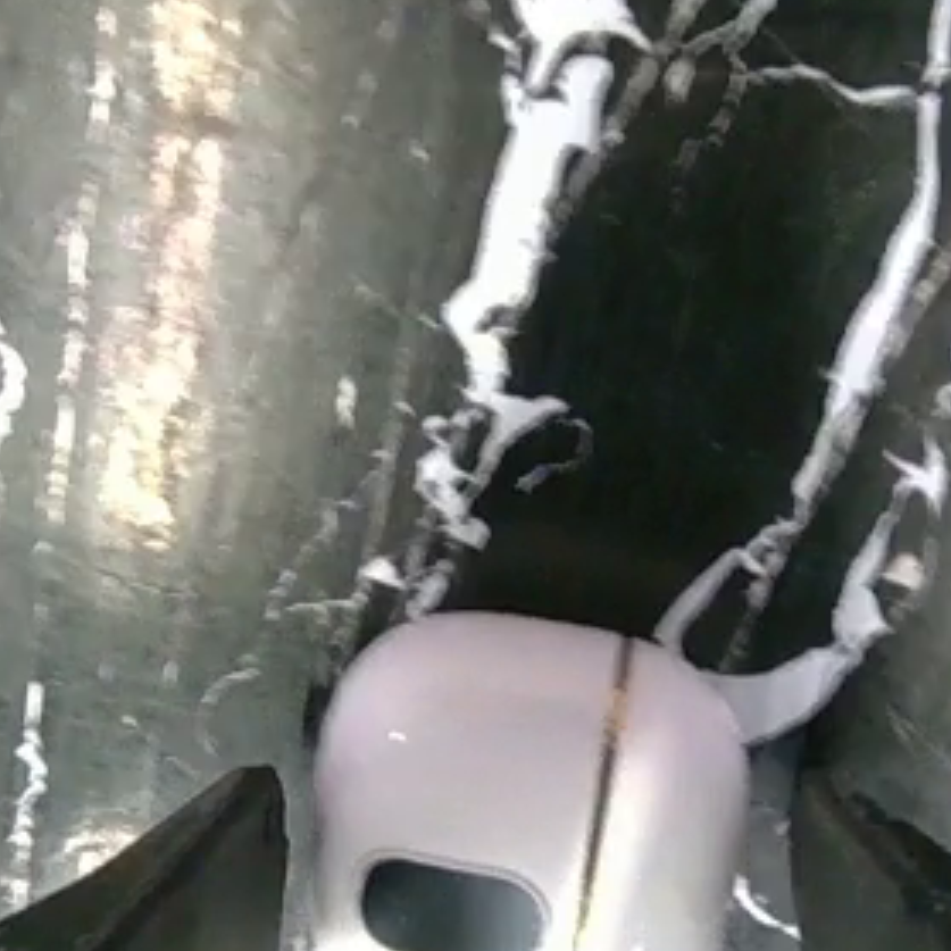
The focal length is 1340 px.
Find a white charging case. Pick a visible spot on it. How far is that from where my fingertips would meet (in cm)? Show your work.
Where the fingertips would meet: pixel (529, 795), depth ≈ 14.9 cm
White charging case: pixel (536, 785), depth ≈ 12.9 cm
Ahead = object depth - fingertip depth = 12.9 - 14.9 = -2.0 cm
Right of the fingertips ≈ 0.1 cm
Down from the fingertips ≈ -0.4 cm
Total distance = √(ahead² + right² + down²) = √((-2.0)² + 0.1² + (-0.4)²) = 2.0 cm
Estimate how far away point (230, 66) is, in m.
0.124
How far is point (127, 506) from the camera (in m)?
0.146
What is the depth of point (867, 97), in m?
0.118
